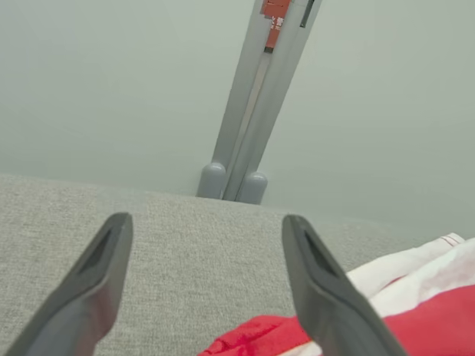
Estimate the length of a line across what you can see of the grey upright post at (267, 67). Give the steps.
Physical size ≈ 8.0 cm
Endpoints: (239, 59), (293, 76)
Size in pixels = √((293 − 239)² + (76 − 59)²) = 57 px
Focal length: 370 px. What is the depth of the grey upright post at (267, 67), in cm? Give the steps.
Distance = focal length × physical size / size in pixels = 370 × 8.0 / 57 = 51.9 cm
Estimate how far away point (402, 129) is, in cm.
58.2
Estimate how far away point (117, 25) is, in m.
0.470
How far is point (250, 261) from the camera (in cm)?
24.2
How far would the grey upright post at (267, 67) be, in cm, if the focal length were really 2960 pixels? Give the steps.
Distance = focal length × physical size / size in pixels = 2960 × 8.0 / 57 = 415.4 cm
